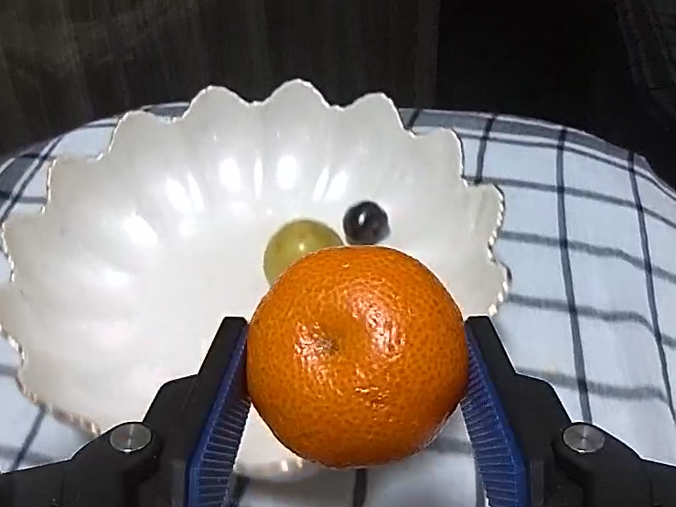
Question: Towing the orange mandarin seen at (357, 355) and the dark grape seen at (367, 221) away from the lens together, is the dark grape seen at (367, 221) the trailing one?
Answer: no

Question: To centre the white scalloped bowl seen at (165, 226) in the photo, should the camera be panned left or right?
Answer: left

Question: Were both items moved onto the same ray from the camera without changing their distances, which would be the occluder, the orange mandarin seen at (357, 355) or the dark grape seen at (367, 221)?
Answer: the orange mandarin

